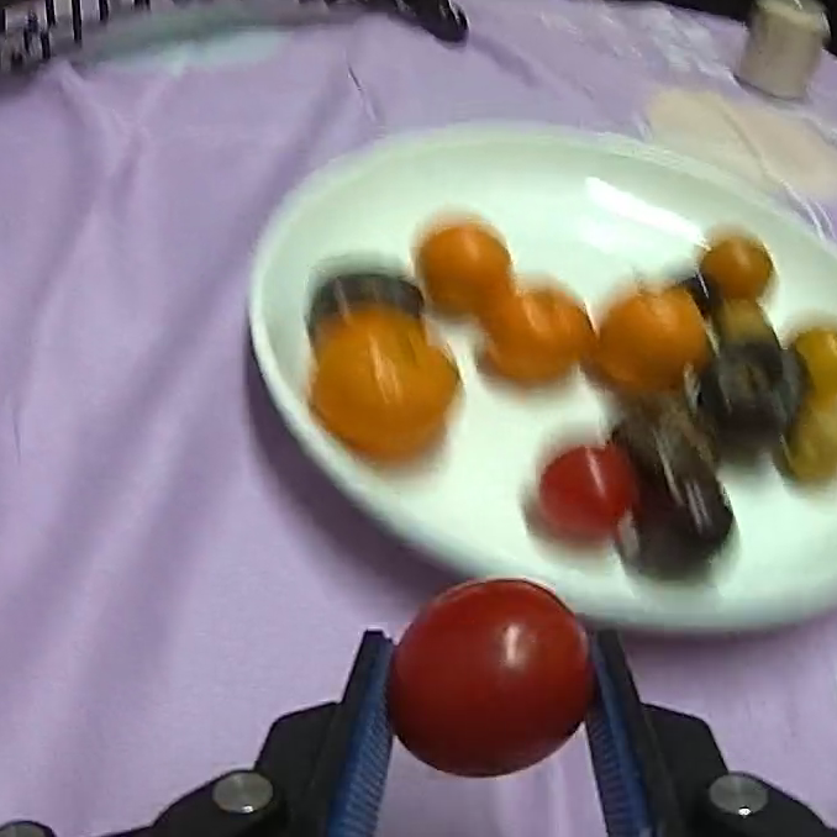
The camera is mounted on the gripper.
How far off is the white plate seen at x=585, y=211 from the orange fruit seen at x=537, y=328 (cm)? about 12.3 cm
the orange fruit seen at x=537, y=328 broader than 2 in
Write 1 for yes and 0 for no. 0
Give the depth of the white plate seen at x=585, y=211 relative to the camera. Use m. about 0.344 m
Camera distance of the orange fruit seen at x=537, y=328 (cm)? about 25.0 cm
